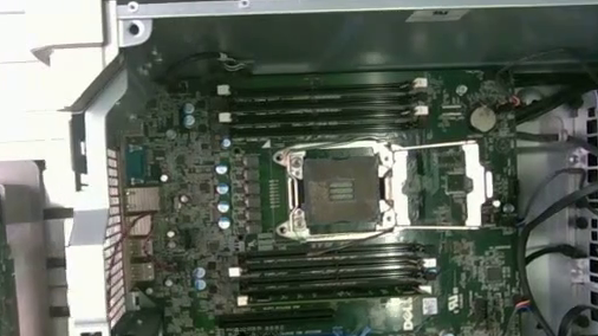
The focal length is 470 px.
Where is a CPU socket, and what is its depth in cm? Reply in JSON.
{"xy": [345, 186], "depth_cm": 35.9}
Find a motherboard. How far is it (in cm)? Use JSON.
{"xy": [330, 214], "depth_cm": 35.9}
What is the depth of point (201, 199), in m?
0.36
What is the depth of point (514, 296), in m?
0.37
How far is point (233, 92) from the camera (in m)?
0.35
